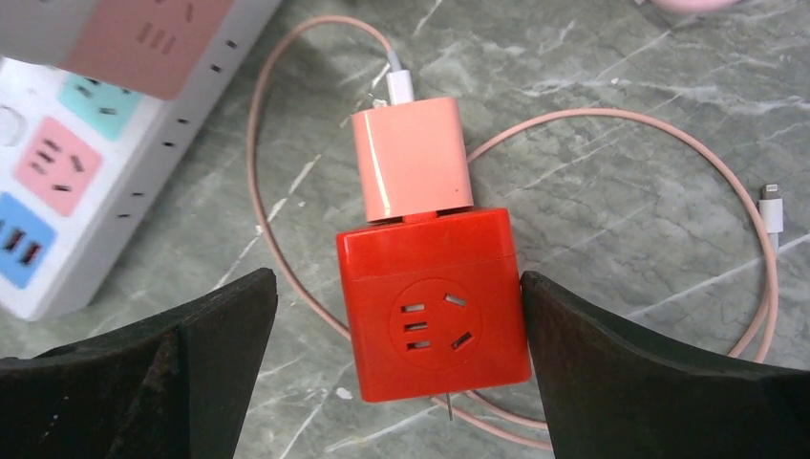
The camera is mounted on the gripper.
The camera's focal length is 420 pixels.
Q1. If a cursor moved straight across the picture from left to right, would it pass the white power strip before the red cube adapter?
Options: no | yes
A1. yes

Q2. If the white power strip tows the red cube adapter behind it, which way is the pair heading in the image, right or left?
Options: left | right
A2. left

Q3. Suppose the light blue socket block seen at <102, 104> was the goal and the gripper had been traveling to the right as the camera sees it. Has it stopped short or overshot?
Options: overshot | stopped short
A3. overshot

